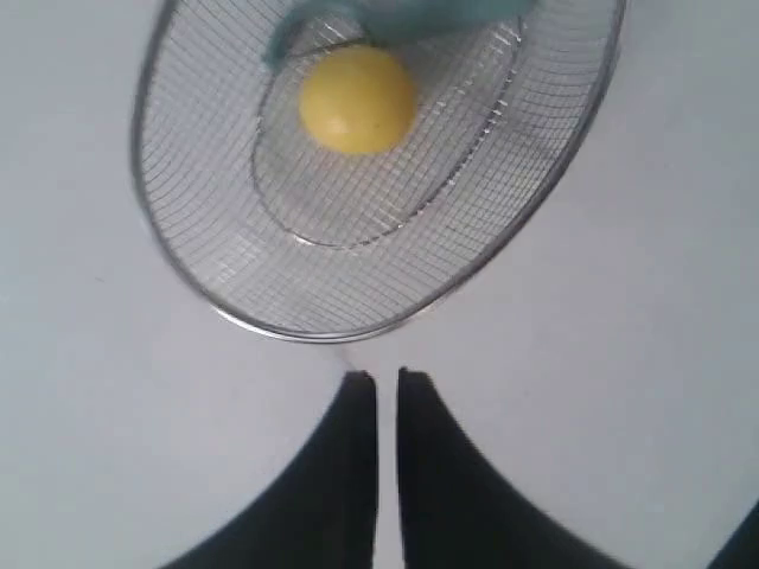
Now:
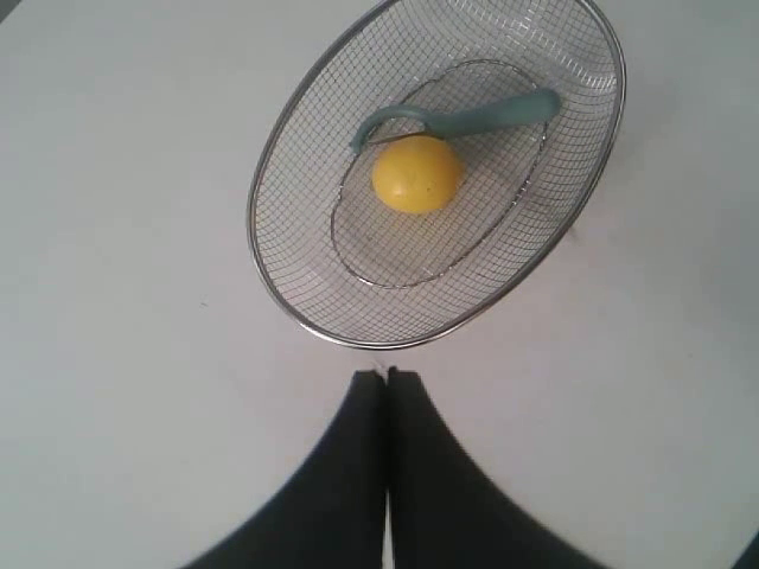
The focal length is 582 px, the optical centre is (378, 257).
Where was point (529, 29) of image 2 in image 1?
out of view
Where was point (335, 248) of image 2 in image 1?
[261, 201]
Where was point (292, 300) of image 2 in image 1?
[214, 281]
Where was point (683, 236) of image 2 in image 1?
[691, 159]
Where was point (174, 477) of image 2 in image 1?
[94, 491]
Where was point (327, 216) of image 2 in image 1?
[246, 159]
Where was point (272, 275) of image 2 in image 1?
[178, 253]
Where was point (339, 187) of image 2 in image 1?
[257, 120]
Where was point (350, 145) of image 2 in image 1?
[264, 59]
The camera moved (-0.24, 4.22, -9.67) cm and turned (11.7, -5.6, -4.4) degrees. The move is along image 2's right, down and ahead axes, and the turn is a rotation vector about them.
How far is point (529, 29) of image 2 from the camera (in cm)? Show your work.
In image 1: out of view, so can't triangulate
Estimated depth ≈ 43.3 cm
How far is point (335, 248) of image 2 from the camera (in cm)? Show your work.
In image 1: (261, 201)
Lens distortion: small
Without the rotation = (261, 201) rotated by (-11.7, 5.6, 4.4) degrees = (319, 314)
Parallax in y = 314 - 248 = 66 px
Pixels from centre = 314 - 257 = 57 px
Depth = (focal length * move down - pixels from centre * move ahead) / parallax = (582 * 4.22 - 57 * (-9.67)) / 66 = (2456.04 - (-551.19)) / 66 = 3007.23 / 66 = 45.6 cm
